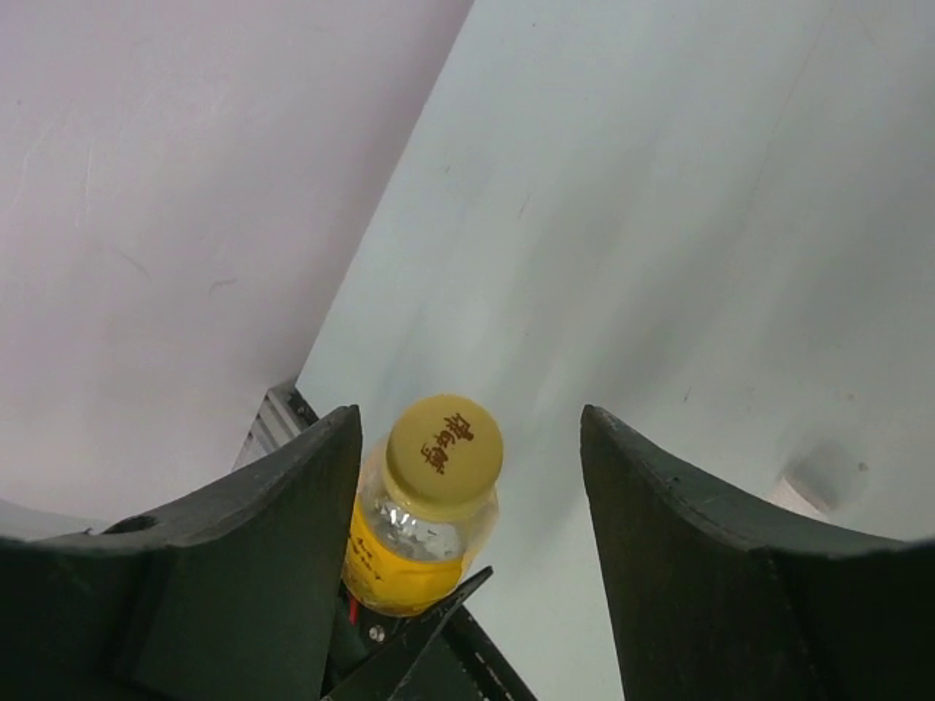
> The bottle at (427,510) right of the gripper? Return JSON.
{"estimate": false}
> How far do I need to slide sideways to line up with the yellow cap? Use m. Return JSON. Use signs: + is right.
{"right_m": -0.007}
